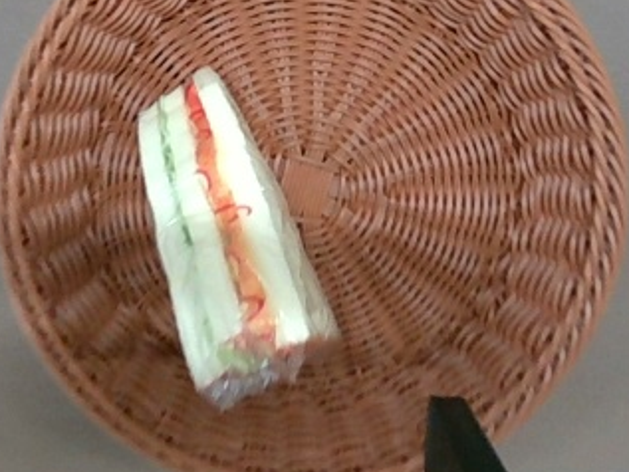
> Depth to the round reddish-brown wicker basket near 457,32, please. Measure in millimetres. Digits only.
386
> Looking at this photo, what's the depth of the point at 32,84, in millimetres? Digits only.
335
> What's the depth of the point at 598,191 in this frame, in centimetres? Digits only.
35.8
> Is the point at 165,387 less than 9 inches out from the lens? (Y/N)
N.
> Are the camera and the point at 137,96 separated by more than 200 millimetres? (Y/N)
Y.
